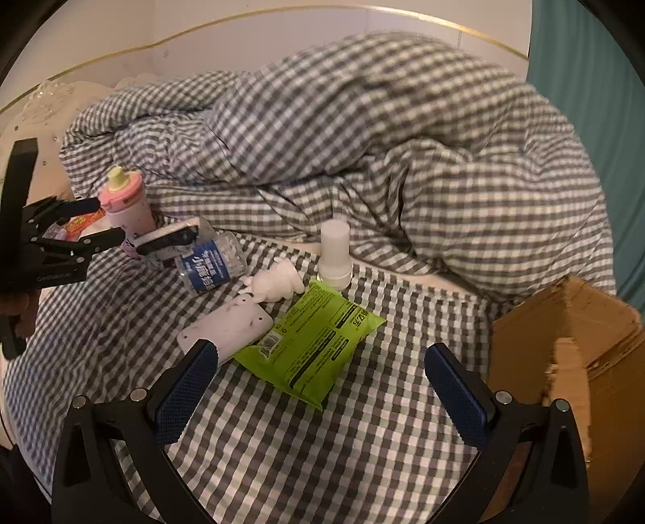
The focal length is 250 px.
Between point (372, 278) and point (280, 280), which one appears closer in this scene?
point (280, 280)

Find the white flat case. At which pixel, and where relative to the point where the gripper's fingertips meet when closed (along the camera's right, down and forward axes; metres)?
[229,331], offset (-0.103, 0.030, 0.126)

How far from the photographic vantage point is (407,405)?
224mm

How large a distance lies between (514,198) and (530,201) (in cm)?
2.6

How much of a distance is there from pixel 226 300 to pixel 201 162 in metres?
0.206

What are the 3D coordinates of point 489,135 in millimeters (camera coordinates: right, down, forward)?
(217, -176, 234)

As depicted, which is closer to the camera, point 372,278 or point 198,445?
point 198,445

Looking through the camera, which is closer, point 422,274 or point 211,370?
point 211,370

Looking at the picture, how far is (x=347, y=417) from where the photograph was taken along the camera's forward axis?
8.49 inches

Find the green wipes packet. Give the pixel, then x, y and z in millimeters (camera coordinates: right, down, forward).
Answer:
(310, 338), at (-12, 68, 245)

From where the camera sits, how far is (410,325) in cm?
29.5

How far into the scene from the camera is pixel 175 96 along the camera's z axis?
1.107 ft

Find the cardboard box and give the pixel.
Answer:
[564,342]

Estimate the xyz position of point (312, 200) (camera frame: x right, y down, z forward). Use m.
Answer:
(-0.015, -0.103, 0.359)

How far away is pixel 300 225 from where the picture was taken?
37.3cm

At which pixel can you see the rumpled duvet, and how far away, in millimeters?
(363, 141), 267 millimeters

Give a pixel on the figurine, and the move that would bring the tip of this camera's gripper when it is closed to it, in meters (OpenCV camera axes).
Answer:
(278, 282), offset (-0.054, -0.022, 0.168)

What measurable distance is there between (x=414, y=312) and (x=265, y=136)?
296mm

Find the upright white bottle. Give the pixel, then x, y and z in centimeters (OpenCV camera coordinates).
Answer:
(334, 254), at (1.3, -1.8, 28.5)

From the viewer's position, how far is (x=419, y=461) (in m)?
0.178

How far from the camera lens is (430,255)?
1.003 feet

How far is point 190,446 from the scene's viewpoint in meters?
0.175

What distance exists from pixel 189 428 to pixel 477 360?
0.334 metres
